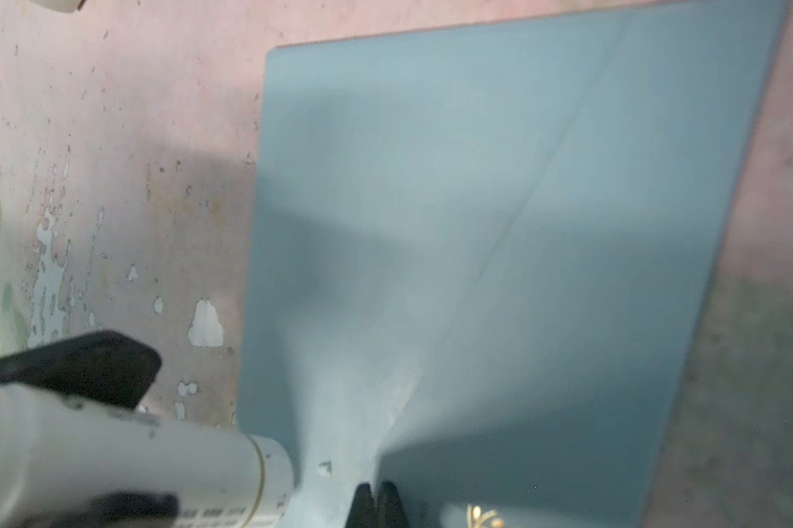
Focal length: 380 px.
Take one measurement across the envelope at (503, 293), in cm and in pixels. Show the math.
Physical span ≈ 11.2 cm
Endpoints: (248, 271), (701, 311)
Apparent span = √((701 - 248)² + (311 - 271)²) = 455 px
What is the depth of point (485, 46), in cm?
8.0
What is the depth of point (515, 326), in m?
0.079
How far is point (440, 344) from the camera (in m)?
0.088
